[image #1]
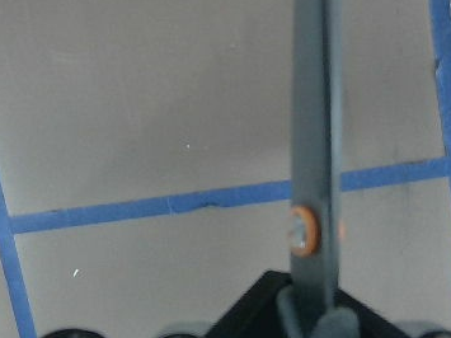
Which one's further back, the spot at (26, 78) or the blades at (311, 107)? The spot at (26, 78) is more distant.
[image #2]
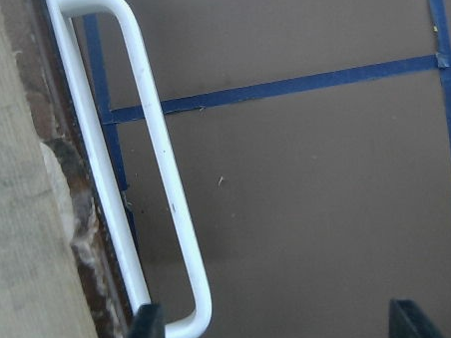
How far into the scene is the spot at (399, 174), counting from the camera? Roughly 12.4 inches.
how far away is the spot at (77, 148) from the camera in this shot Maybe 7.3 inches.
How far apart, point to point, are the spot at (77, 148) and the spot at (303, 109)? 7.0 inches or so.
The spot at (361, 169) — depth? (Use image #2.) Maybe 12.5 inches.
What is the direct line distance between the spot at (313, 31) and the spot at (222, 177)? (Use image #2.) Roughly 4.7 inches in a straight line.
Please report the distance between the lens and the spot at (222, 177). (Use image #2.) The depth is 13.0 inches.
